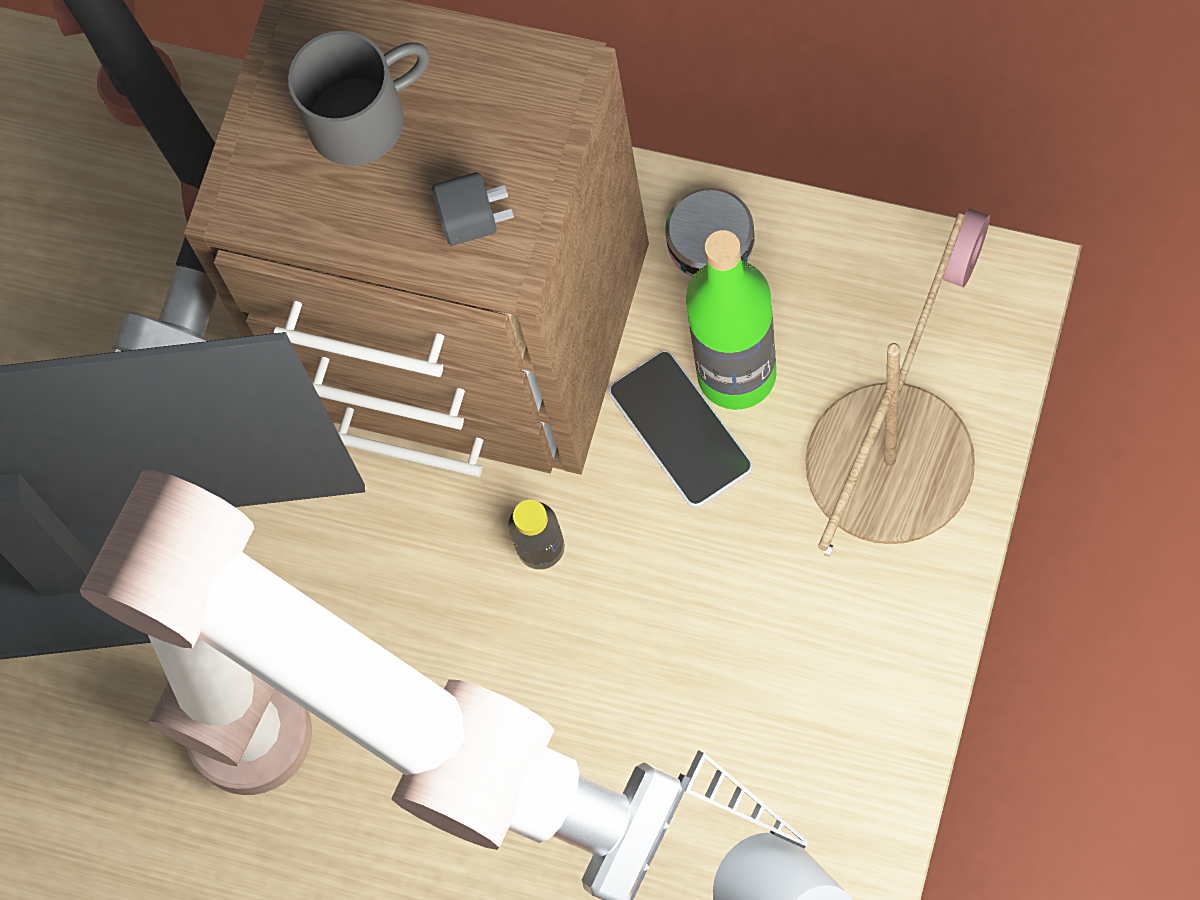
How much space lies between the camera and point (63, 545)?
8.252ft

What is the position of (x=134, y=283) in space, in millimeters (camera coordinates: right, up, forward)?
(-458, 164, 2749)

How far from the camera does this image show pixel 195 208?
7.602ft

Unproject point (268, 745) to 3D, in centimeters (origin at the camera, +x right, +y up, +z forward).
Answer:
(-30.1, -26.8, 253.5)

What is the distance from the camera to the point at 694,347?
8.395 feet

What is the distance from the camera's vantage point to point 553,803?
2017 mm

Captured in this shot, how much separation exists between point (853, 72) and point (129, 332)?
1416 mm

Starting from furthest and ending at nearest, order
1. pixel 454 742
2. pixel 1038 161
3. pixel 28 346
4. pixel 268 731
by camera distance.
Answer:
pixel 1038 161 → pixel 28 346 → pixel 268 731 → pixel 454 742

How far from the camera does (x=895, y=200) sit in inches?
142.10

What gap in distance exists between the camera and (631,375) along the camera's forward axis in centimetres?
266.3

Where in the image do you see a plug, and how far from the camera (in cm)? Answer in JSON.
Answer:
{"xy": [468, 208], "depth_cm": 225.0}

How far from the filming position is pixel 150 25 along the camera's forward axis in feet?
12.433

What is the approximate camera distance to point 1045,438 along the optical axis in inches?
137.21

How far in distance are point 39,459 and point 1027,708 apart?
56.87 inches

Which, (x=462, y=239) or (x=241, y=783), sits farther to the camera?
(x=241, y=783)

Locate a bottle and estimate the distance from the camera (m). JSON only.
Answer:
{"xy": [731, 326], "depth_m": 2.466}

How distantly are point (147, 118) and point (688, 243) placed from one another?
52.3 centimetres

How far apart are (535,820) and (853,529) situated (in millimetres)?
664

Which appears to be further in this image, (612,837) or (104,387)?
(104,387)
